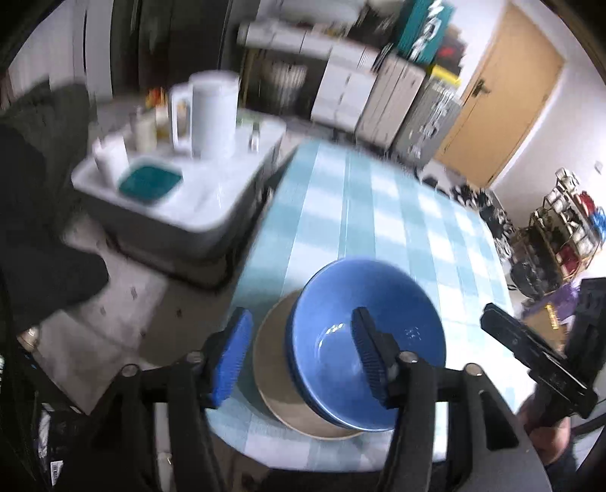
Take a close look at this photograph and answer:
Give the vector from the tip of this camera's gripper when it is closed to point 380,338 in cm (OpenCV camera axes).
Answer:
(3.3, 0.1, -4.4)

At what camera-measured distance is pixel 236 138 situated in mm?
692

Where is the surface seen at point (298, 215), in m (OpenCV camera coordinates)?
(-0.004, -0.068, 0.442)

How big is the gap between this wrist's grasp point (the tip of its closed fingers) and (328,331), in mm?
132

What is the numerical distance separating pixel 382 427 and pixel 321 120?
1841 millimetres

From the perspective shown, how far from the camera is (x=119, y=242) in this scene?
729 millimetres

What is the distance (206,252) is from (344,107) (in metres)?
1.470

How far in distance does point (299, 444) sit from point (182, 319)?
58.7 centimetres

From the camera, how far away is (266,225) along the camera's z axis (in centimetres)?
40.8

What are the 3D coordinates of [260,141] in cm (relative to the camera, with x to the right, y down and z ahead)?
(-13.5, -36.8, 71.0)

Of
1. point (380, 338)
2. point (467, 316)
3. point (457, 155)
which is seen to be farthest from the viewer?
point (457, 155)

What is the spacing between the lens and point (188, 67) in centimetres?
123.5

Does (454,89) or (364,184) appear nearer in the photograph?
(364,184)

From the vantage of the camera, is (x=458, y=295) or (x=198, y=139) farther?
(x=198, y=139)

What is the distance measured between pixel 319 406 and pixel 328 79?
5.735 feet

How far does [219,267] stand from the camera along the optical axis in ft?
2.641

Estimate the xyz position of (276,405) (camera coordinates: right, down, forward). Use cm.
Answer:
(-2.7, 17.6, 22.3)

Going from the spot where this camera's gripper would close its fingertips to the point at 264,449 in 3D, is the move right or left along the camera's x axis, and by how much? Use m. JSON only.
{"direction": "left", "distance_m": 0.045}

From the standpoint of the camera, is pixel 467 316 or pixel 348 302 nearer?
pixel 348 302

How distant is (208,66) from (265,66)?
439 mm

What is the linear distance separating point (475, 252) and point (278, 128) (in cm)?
79.8

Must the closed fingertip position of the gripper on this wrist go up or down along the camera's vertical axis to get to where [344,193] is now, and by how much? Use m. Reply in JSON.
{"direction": "up", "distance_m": 0.166}

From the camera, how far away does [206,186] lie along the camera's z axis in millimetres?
544

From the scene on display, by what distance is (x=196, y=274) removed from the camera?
76.5cm

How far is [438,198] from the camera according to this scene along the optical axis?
64.7cm

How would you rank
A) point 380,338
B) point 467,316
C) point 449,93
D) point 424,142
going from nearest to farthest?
point 380,338
point 467,316
point 449,93
point 424,142

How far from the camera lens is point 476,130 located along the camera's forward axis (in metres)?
1.598
